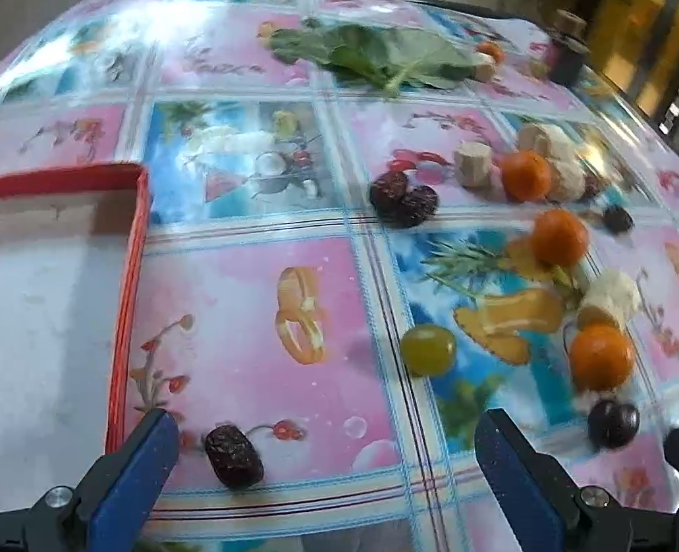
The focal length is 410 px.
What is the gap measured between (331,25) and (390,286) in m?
0.294

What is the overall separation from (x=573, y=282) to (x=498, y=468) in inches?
6.32

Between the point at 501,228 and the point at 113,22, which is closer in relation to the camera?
the point at 501,228

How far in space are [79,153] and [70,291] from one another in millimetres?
116

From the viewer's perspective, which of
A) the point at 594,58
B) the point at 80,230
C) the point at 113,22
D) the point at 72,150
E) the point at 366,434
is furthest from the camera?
the point at 594,58

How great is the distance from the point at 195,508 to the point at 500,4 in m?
1.555

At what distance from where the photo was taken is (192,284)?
19.1 centimetres

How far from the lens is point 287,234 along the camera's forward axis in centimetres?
21.3

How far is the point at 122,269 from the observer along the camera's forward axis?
18.7cm

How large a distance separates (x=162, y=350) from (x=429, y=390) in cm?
12.1

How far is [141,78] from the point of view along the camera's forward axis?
0.269 metres

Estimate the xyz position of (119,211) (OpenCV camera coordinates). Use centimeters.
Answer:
(-12.5, -3.9, 20.6)

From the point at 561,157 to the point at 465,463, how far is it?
22.5 cm

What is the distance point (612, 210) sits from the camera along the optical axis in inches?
9.43

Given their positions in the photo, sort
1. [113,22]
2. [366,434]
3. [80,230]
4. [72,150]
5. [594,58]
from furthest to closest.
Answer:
[594,58], [113,22], [72,150], [80,230], [366,434]

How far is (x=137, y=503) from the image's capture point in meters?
0.079

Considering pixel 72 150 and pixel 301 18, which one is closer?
pixel 72 150

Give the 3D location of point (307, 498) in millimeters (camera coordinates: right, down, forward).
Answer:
(-12, 85, 139)

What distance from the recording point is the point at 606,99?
15.19 inches

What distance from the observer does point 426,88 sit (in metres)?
0.329

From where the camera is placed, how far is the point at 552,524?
0.207ft

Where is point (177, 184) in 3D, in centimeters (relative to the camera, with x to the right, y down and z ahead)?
(-9.8, -5.6, 22.9)

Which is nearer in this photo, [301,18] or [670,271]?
[670,271]
